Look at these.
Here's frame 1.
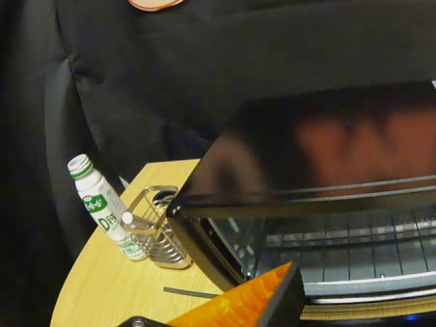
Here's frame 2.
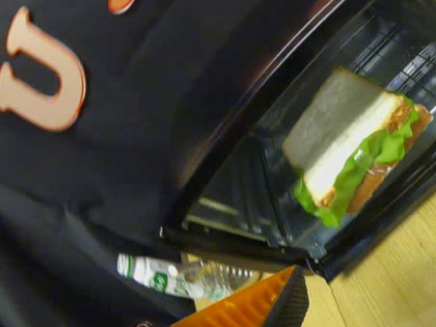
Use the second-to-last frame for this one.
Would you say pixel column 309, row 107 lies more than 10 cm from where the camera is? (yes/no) Yes.
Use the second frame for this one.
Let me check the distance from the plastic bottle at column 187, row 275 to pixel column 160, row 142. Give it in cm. 47.7 cm.
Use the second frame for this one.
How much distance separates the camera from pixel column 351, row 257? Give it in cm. 25.6 cm.
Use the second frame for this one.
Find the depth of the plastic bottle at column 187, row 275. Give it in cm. 38.0 cm.
